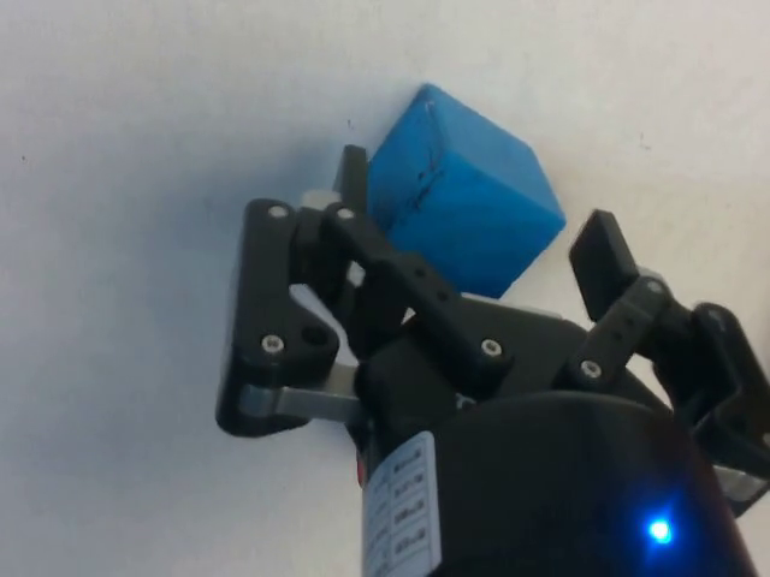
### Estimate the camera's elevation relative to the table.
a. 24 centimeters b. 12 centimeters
a. 24 centimeters

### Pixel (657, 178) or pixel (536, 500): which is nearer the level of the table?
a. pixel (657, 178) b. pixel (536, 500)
a. pixel (657, 178)

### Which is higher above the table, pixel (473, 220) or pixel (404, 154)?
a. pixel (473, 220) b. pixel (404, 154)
a. pixel (473, 220)

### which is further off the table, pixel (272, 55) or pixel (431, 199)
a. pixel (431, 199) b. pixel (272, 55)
a. pixel (431, 199)

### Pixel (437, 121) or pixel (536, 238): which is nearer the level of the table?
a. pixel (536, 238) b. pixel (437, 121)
b. pixel (437, 121)

